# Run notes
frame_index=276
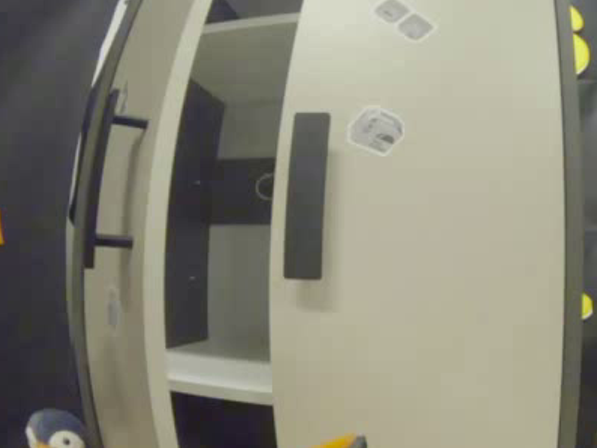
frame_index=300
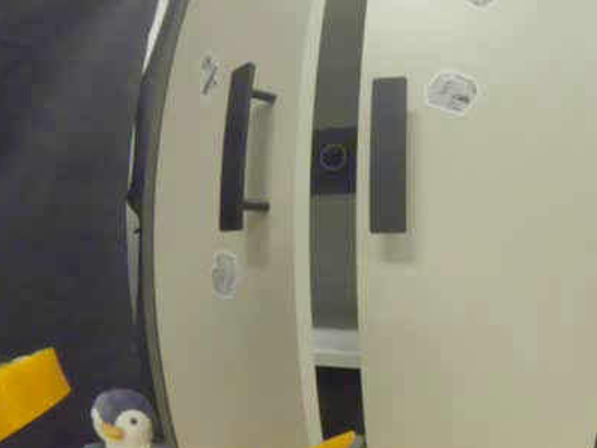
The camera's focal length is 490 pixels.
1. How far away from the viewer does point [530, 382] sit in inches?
13.5in.
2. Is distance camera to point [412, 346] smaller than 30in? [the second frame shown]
Yes.
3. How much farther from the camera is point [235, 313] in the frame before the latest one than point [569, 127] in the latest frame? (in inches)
16.6in.
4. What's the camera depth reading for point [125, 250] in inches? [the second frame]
40.3in.
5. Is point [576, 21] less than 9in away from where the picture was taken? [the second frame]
No.
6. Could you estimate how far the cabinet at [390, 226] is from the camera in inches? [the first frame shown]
15.1in.
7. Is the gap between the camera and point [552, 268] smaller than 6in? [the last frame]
No.
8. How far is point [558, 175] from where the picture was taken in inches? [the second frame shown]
13.7in.
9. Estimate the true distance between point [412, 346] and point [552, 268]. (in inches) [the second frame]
5.4in.
